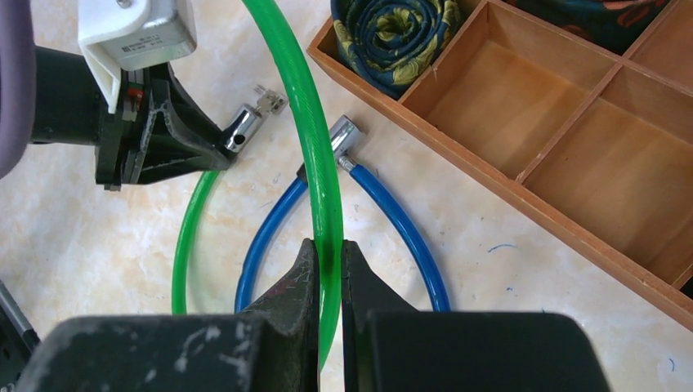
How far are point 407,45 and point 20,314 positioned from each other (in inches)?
20.80

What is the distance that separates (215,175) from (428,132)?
0.209 metres

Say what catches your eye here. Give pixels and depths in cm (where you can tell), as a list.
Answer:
- blue cable lock (400, 229)
- green cable lock (315, 139)
- wooden tray (523, 199): 19.3 cm
- rolled tie (392, 37)

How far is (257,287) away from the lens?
30.4 cm

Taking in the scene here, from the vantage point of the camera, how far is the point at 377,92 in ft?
0.762

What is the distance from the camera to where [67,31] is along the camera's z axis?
0.457 m

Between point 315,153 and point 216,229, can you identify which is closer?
point 315,153

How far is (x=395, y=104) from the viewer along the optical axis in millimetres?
227

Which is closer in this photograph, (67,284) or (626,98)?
(626,98)

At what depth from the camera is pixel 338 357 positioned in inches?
10.63

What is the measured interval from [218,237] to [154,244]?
0.081 m

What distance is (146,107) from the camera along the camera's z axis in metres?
0.215

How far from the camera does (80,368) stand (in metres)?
0.030

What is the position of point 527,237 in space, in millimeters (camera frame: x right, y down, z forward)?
(120, 26, 233)

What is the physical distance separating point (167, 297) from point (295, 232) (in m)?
0.153

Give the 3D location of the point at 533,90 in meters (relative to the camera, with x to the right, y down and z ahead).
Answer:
(0.128, -0.074, 0.240)

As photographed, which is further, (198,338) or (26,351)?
(26,351)

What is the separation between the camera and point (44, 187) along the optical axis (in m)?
0.433
